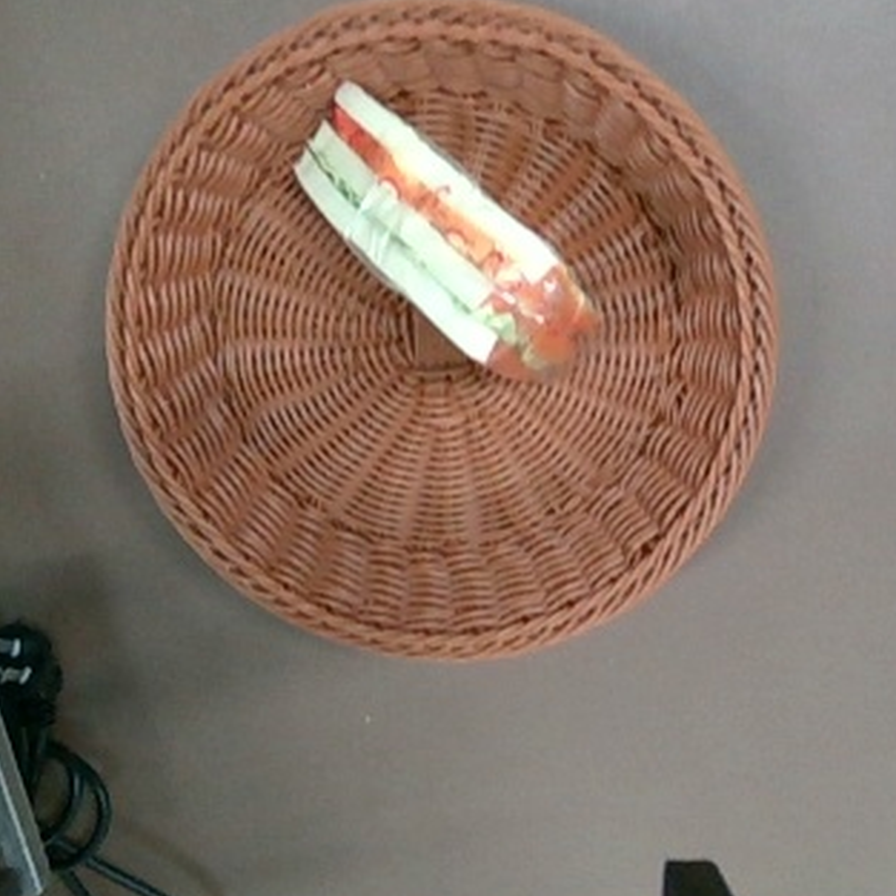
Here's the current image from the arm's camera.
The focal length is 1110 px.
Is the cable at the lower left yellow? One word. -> Black
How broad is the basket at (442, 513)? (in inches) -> 11.6 in
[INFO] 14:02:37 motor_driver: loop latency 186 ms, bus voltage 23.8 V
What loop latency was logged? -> 186 ms
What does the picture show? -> A round brown wicker basket holding a long plastic-wrapped package sits on a grey surface, with a black plug and cable at the lower left.
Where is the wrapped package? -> In the wicker basket
